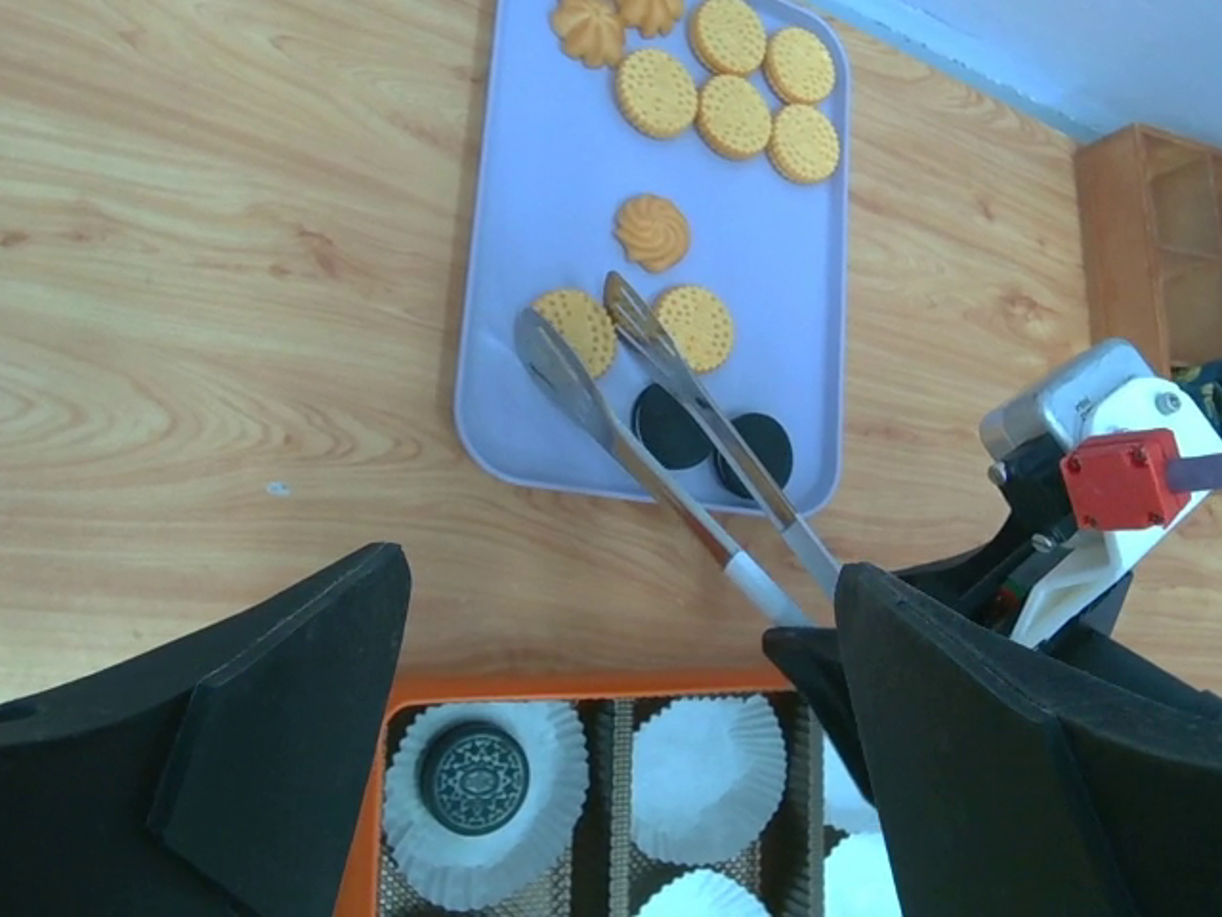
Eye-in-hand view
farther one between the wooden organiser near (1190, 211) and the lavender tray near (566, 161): wooden organiser
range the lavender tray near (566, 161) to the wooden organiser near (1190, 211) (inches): 19.9
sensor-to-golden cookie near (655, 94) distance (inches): 17.3
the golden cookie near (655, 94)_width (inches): 1.8
